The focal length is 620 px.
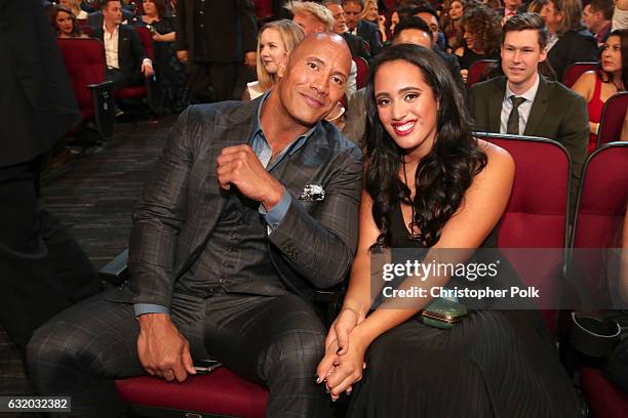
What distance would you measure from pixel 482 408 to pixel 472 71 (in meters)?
2.70

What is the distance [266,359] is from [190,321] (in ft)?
0.99

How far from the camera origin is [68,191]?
431 cm

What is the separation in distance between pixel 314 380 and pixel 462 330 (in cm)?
38

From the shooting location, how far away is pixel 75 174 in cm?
470

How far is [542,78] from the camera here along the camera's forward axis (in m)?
2.74

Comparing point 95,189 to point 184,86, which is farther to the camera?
point 184,86

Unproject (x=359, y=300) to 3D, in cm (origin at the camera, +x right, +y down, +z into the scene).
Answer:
(12, 24, 166)

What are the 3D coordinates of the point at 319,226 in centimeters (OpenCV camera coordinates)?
(1, 5, 161)

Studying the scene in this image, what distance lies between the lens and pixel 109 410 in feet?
5.06

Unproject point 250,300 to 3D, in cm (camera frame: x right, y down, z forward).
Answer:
(-17, 25, 171)

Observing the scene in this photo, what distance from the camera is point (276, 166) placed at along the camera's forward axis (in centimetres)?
174

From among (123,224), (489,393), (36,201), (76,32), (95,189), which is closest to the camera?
(489,393)

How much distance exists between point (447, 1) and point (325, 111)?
18.1ft

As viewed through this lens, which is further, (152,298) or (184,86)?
(184,86)

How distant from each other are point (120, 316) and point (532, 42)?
2149mm

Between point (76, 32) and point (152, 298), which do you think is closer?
point (152, 298)

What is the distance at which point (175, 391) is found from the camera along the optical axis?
4.98 feet

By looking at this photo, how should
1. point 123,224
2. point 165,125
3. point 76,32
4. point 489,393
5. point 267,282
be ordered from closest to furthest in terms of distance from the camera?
point 489,393 < point 267,282 < point 123,224 < point 76,32 < point 165,125

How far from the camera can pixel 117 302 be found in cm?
168

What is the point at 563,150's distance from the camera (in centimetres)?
174

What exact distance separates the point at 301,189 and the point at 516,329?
0.67 metres

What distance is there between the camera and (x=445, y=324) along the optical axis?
5.07 feet
